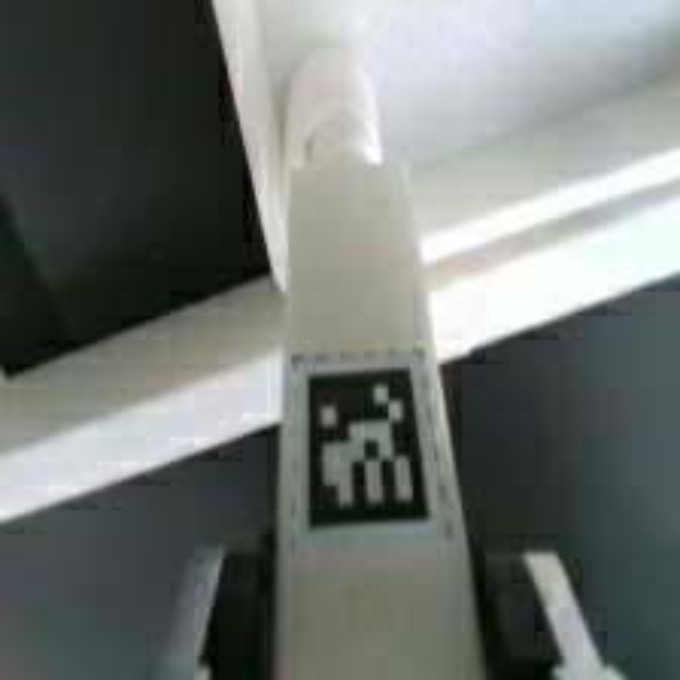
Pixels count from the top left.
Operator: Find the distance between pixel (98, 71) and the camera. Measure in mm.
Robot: Around 170 millimetres.
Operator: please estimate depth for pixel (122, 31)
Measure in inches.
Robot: Around 6.5 inches.
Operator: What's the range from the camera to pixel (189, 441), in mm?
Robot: Around 197 millimetres.
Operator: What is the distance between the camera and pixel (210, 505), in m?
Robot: Around 0.257 metres.
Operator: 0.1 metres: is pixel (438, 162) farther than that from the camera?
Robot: Yes.
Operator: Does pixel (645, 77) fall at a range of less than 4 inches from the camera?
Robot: No.
